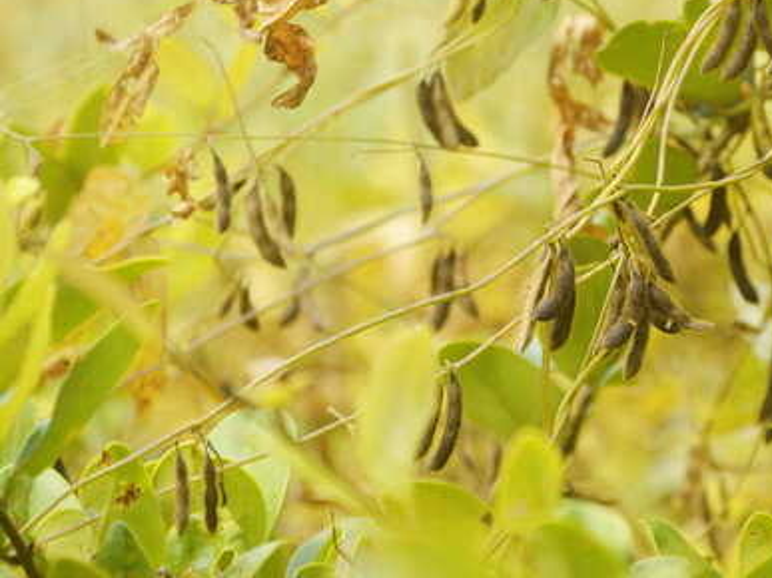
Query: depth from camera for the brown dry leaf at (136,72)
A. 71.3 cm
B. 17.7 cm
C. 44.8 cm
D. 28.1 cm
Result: C
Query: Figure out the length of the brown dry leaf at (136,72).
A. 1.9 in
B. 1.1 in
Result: A
